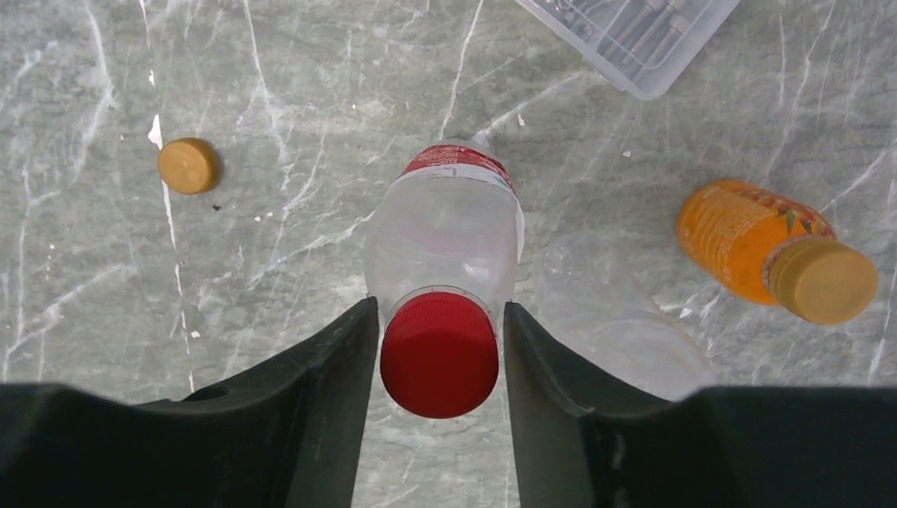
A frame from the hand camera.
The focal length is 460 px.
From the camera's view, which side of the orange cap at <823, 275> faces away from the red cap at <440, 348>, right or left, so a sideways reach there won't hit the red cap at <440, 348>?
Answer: Right
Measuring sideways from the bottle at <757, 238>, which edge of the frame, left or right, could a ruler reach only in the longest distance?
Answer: Left
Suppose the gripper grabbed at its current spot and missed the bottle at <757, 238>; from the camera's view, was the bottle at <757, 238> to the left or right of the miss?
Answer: Right
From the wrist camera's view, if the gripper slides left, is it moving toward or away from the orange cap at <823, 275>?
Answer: Away from
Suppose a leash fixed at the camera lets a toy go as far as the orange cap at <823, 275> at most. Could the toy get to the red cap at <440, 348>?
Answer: Yes
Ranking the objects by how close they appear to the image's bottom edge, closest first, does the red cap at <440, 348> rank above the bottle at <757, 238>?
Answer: Yes
